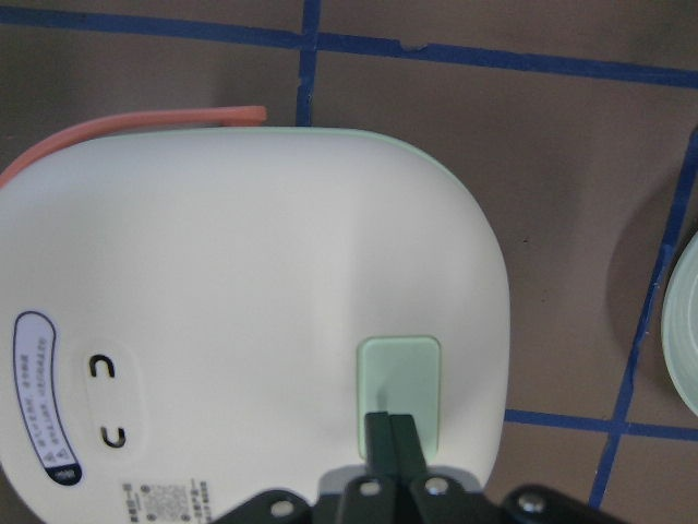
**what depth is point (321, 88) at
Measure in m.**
0.310 m from the camera.

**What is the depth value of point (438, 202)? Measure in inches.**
About 6.3 in.

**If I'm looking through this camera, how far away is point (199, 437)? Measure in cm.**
Close to 16.6 cm.

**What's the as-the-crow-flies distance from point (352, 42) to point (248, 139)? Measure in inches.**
Close to 6.7 in.

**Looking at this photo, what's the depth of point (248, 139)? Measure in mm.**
About 162 mm from the camera.

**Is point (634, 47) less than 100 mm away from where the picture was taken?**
No.

